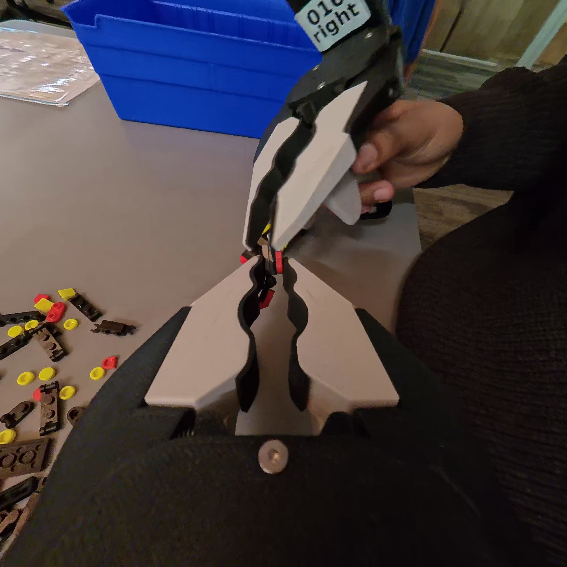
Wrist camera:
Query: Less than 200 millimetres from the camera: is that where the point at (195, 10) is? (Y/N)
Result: N
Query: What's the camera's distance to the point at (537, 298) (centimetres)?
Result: 15.8 centimetres
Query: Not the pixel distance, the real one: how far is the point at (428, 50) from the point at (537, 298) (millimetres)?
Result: 4364 millimetres
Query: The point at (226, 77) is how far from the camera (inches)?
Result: 11.0 inches
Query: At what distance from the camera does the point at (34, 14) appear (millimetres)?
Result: 1961 millimetres
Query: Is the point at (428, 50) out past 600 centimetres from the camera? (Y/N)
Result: N
